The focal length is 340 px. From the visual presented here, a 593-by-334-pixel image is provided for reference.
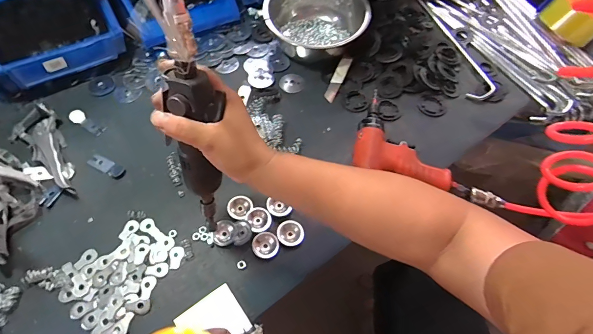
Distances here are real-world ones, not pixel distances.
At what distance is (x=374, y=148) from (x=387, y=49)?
0.227 m

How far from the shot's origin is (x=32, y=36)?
0.548m

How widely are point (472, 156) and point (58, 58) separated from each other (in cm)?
85.0

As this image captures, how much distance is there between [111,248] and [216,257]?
0.440 ft

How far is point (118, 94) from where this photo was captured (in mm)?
567

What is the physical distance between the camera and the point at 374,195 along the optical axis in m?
0.316

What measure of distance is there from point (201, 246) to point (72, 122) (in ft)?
1.003

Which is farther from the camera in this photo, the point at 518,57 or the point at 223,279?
the point at 518,57

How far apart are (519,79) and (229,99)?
57.2cm

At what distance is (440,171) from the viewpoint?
0.499 metres

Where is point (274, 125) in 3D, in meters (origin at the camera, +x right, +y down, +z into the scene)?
(-0.036, -0.066, 0.547)

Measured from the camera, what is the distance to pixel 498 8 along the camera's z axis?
27.79 inches

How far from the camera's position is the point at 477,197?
497 mm

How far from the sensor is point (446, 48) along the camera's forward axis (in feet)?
2.169

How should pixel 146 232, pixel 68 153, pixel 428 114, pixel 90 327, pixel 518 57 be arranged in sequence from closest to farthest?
1. pixel 90 327
2. pixel 146 232
3. pixel 68 153
4. pixel 428 114
5. pixel 518 57

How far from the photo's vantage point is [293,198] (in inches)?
12.88

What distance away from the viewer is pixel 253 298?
416mm

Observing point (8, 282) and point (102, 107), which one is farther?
point (102, 107)

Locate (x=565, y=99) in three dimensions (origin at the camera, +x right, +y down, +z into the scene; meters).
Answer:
(0.456, -0.115, 0.600)

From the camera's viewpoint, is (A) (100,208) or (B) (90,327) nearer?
(B) (90,327)

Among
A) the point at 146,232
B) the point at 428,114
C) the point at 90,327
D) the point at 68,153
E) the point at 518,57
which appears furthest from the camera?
the point at 518,57

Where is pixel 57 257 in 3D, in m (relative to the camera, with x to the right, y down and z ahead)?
(-0.301, 0.113, 0.423)

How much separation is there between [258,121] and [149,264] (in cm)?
26.8
